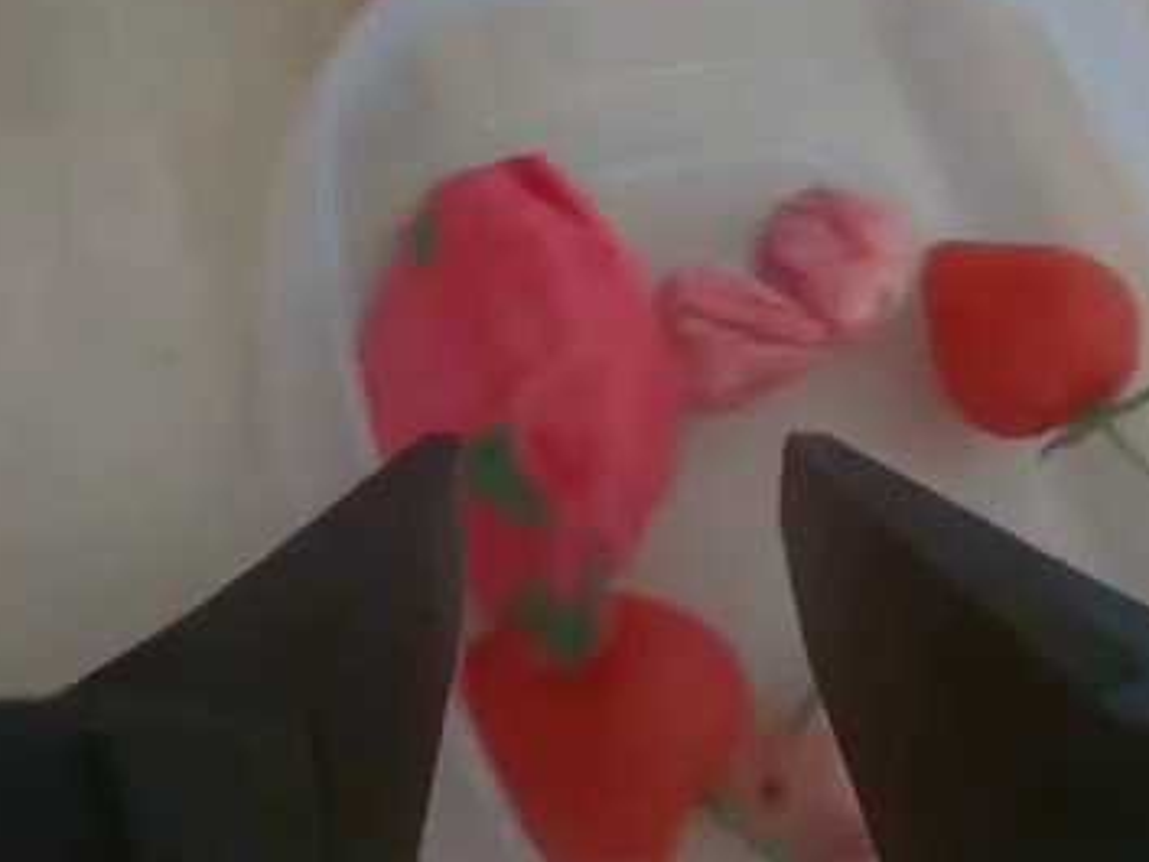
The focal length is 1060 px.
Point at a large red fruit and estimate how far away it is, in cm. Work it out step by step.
Position in the image: (616, 730)
Edge pixels: (491, 765), (750, 700)
Size in pixels = √((750 - 491)² + (765 - 700)²) = 267 px
Physical size ≈ 3.8 cm
Depth = focal length · physical size / size in pixels = 1060 · 3.8 / 267 = 15.1 cm
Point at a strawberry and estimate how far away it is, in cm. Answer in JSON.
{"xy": [1026, 307], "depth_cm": 18.9}
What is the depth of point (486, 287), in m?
0.14
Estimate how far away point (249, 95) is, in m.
0.19
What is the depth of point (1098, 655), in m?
0.06
